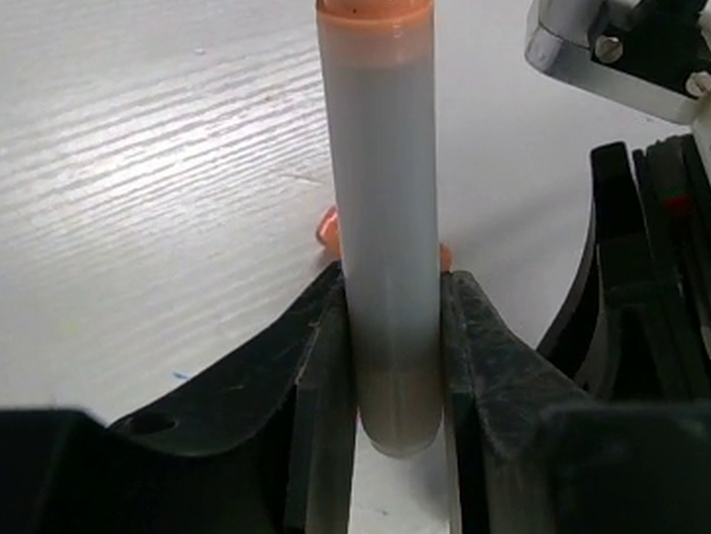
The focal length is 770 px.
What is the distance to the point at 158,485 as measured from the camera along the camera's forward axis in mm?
39

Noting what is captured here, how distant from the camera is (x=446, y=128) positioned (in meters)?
0.29

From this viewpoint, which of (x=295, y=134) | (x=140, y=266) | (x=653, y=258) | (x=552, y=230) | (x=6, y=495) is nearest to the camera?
(x=6, y=495)

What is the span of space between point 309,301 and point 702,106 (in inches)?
3.98

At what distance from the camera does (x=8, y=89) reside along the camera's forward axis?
0.24m

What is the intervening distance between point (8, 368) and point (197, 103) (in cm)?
10.0

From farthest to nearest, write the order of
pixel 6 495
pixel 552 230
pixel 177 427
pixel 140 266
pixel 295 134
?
pixel 552 230
pixel 295 134
pixel 140 266
pixel 177 427
pixel 6 495

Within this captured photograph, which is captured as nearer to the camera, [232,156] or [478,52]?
[232,156]

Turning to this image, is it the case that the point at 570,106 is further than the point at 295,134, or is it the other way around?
the point at 570,106

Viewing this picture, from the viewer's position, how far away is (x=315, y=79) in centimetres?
27.9

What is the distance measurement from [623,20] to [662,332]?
72mm

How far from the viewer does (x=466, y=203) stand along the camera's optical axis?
288 mm

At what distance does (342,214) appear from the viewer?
10.8cm

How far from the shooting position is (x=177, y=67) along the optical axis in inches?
10.30

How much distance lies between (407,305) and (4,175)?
17.0 centimetres

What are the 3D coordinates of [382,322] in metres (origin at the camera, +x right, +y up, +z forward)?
(0.004, -0.008, 0.113)

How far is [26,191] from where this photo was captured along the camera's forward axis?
237mm

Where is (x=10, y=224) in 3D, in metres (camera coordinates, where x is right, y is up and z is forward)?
(-0.100, 0.013, 0.234)

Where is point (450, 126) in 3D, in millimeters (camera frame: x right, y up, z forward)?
(37, 55, 294)

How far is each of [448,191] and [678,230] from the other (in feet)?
0.39

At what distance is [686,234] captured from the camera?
0.576 ft

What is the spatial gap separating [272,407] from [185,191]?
182 mm

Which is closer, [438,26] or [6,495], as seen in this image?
[6,495]
